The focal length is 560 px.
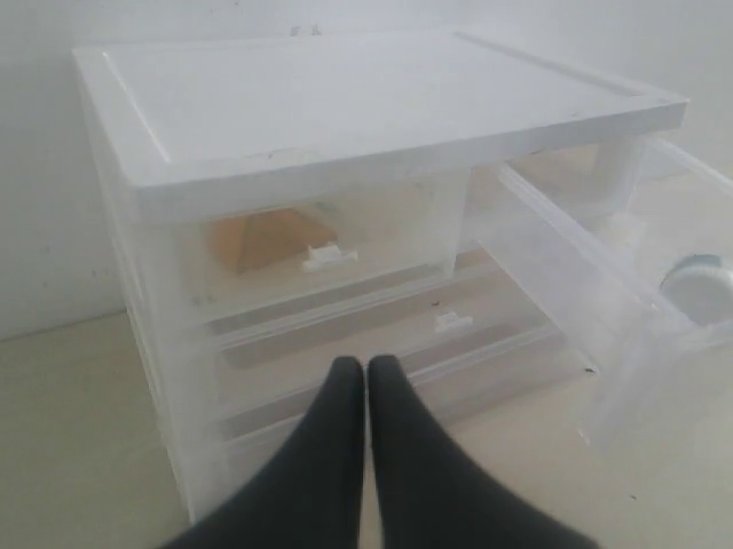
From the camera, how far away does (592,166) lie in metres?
0.365

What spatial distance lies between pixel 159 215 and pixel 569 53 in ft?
1.782

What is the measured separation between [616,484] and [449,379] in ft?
0.439

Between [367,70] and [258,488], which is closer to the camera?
[258,488]

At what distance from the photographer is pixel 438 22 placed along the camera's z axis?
1.753ft

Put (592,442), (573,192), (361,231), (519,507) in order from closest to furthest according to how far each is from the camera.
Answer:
(519,507), (361,231), (573,192), (592,442)

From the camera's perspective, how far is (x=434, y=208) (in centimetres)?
31.8

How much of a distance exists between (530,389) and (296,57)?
32.0 cm

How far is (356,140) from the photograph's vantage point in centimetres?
27.6

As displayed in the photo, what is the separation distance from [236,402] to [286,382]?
0.100 feet

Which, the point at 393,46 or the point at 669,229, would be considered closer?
the point at 393,46

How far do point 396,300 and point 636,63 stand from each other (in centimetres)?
53.1

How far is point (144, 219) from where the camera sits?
232 mm

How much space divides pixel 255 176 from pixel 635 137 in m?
0.260

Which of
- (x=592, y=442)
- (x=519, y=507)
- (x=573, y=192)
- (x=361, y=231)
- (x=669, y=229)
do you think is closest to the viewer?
(x=519, y=507)

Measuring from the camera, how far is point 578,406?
1.484 ft

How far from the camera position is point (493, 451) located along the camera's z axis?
1.346 feet

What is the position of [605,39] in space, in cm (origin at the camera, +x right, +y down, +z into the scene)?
(27.3, -23.8, 64.5)

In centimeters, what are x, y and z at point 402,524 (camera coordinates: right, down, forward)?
(0.4, 3.0, 6.2)

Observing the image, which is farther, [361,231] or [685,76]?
[685,76]

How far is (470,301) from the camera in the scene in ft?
1.212

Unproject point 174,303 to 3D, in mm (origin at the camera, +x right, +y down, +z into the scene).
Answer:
(-90, 26, 269)

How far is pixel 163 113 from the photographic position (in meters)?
0.301
